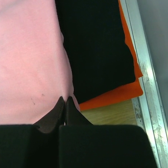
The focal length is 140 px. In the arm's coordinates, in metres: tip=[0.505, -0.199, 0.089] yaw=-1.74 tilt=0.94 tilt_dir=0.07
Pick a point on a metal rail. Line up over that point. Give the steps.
Metal rail: pixel (144, 66)
Where the gripper would land: (78, 96)
Offset right in the picture ~ 0.087 m
Offset up in the picture ~ 0.043 m
Picture right, in the arm's axes = (cos(yaw), sin(yaw)) = (cos(-1.74), sin(-1.74)) = (-0.168, -0.986)
Picture up, in the arm's axes = (-sin(yaw), cos(yaw)) = (0.986, -0.168)
Move = offset right * picture right + offset up * picture up = 0.087 * (-0.168, -0.986) + 0.043 * (0.986, -0.168) = (0.028, -0.093) m
New position = tip + move = (0.505, -0.199) + (0.028, -0.093) = (0.533, -0.292) m
Distance to move = sqrt(0.028**2 + (-0.093)**2) = 0.097 m
Lined up before moving (within 0.02 m)? 0.097 >= 0.02, so no
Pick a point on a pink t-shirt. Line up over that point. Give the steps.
Pink t-shirt: pixel (9, 58)
Where the gripper would land: (78, 96)
Offset right in the picture ~ -0.092 m
Offset up in the picture ~ 0.054 m
Picture right, in the arm's axes = (cos(yaw), sin(yaw)) = (cos(-1.74), sin(-1.74)) = (-0.168, -0.986)
Picture up, in the arm's axes = (-sin(yaw), cos(yaw)) = (0.986, -0.168)
Move = offset right * picture right + offset up * picture up = -0.092 * (-0.168, -0.986) + 0.054 * (0.986, -0.168) = (0.069, 0.082) m
New position = tip + move = (0.505, -0.199) + (0.069, 0.082) = (0.574, -0.117) m
Distance to move = sqrt(0.069**2 + 0.082**2) = 0.107 m
Lined up before moving (within 0.02 m)? 0.107 >= 0.02, so no
